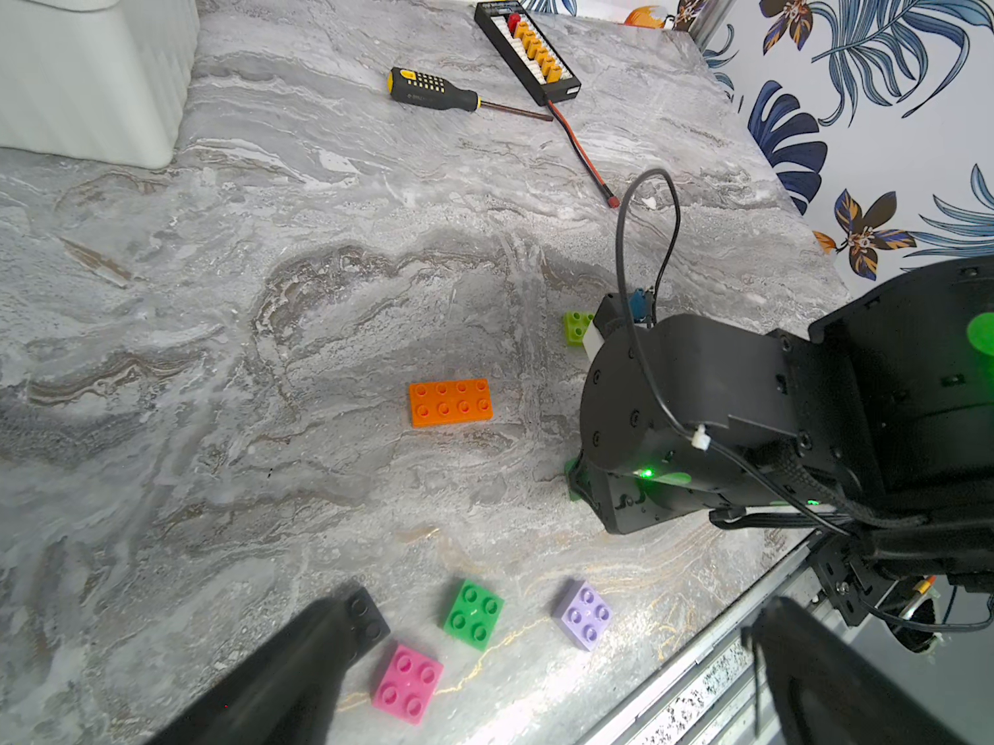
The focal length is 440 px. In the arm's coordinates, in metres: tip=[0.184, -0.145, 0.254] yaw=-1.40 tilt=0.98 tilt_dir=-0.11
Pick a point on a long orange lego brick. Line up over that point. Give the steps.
Long orange lego brick: pixel (444, 402)
Spot straight below the gripper: (414, 609)
Gap right in the image: about 0.003 m
Gap up in the image: about 0.139 m
Image right, in the arm's axes = (cos(yaw), sin(yaw)) = (cos(-1.40), sin(-1.40)) = (0.170, -0.985)
Image up, in the arm's axes = (-sin(yaw), cos(yaw)) = (0.985, 0.170)
Move = gap right * image right + gap up * image up = 0.003 * (0.170, -0.985) + 0.139 * (0.985, 0.170) = (0.137, 0.021) m
New position = tip + move = (0.184, -0.145) + (0.137, 0.021) = (0.321, -0.124) m
Length of the move = sqrt(0.137^2 + 0.021^2) = 0.139 m
Already lined up (within 0.02 m)? 0.139 >= 0.02, so no
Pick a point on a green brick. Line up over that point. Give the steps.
Green brick: pixel (475, 610)
Spot straight below the gripper: (414, 609)
Gap right in the image: about 0.038 m
Gap up in the image: about -0.001 m
Image right, in the arm's axes = (cos(yaw), sin(yaw)) = (cos(-1.40), sin(-1.40)) = (0.170, -0.985)
Image up, in the arm's axes = (-sin(yaw), cos(yaw)) = (0.985, 0.170)
Move = gap right * image right + gap up * image up = 0.038 * (0.170, -0.985) + (-0.001) * (0.985, 0.170) = (0.005, -0.038) m
New position = tip + move = (0.184, -0.145) + (0.005, -0.038) = (0.189, -0.183) m
Length of the move = sqrt(0.005^2 + (-0.038)^2) = 0.038 m
Already lined up (within 0.02 m)? 0.038 >= 0.02, so no
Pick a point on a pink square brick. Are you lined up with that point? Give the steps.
Pink square brick: pixel (405, 689)
Spot straight below the gripper: (414, 609)
Gap right in the image: about -0.002 m
Gap up in the image: about -0.041 m
Image right, in the arm's axes = (cos(yaw), sin(yaw)) = (cos(-1.40), sin(-1.40)) = (0.170, -0.985)
Image up, in the arm's axes = (-sin(yaw), cos(yaw)) = (0.985, 0.170)
Move = gap right * image right + gap up * image up = -0.002 * (0.170, -0.985) + (-0.041) * (0.985, 0.170) = (-0.041, -0.005) m
New position = tip + move = (0.184, -0.145) + (-0.041, -0.005) = (0.143, -0.150) m
Length of the move = sqrt((-0.041)^2 + (-0.005)^2) = 0.041 m
Lined up (within 0.02 m)? 0.041 >= 0.02, so no
